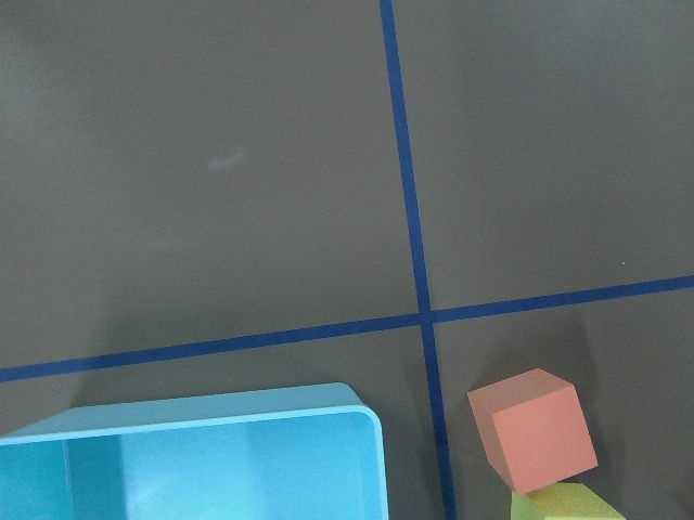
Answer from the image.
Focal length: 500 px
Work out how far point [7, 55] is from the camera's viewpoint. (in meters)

About 0.390 meters

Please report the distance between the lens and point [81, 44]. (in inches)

About 15.5 inches

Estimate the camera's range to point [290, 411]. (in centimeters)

About 30.7 centimeters

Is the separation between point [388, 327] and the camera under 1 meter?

Yes

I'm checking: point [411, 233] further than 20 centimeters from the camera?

Yes

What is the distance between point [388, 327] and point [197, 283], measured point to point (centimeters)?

About 15.6 centimeters

